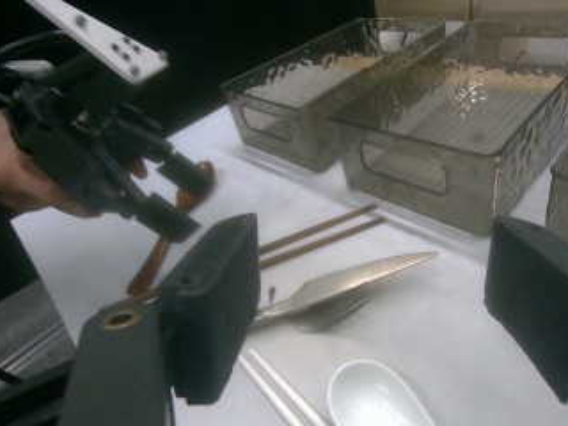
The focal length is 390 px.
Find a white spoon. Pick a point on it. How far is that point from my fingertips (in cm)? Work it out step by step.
Where the fingertips would meet: pixel (369, 236), depth ≈ 11.2 cm
White spoon: pixel (371, 396), depth ≈ 20.9 cm
Ahead = object depth - fingertip depth = 20.9 - 11.2 = 9.7 cm
Right of the fingertips ≈ 0.9 cm
Down from the fingertips ≈ 9.3 cm
Distance = √(ahead² + right² + down²) = √(9.7² + 0.9² + 9.3²) = 13.5 cm
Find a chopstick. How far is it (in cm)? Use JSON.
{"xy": [295, 410], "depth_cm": 22.6}
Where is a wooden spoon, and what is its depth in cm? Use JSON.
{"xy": [135, 288], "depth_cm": 33.2}
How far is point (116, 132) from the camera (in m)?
0.283
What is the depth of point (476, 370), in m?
0.222
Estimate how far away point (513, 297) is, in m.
0.089
